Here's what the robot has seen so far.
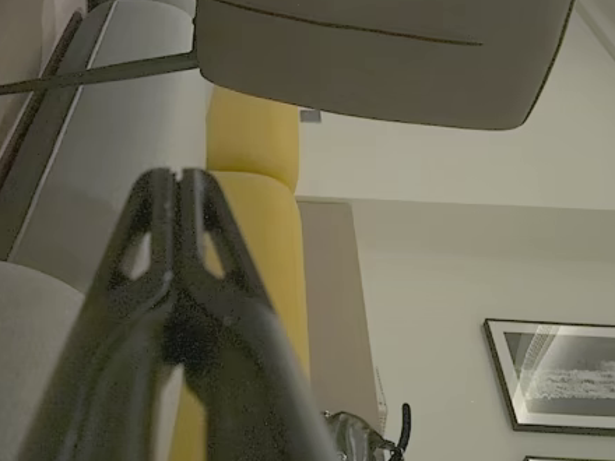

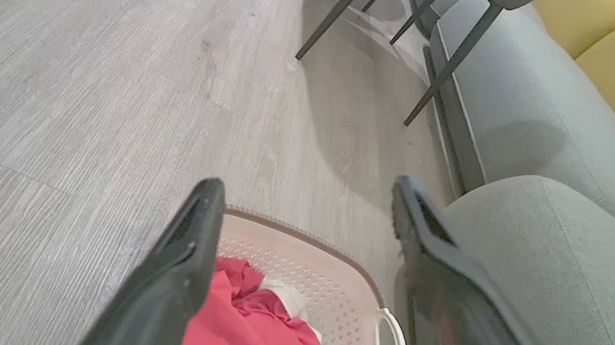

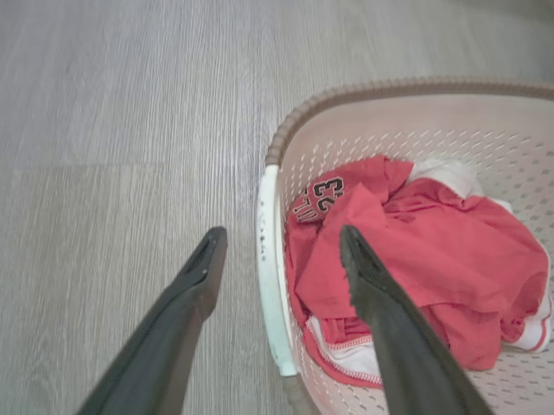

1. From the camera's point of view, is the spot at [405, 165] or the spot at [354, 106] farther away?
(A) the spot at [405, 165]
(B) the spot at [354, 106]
A
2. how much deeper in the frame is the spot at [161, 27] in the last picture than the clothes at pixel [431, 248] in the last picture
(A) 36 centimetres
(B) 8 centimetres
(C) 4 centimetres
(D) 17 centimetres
D
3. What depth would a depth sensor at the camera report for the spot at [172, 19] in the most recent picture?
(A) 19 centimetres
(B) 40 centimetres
B
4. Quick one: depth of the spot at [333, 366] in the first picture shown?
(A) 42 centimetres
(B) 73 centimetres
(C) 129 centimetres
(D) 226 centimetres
D
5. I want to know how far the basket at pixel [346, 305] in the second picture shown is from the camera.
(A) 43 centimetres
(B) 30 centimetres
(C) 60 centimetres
C
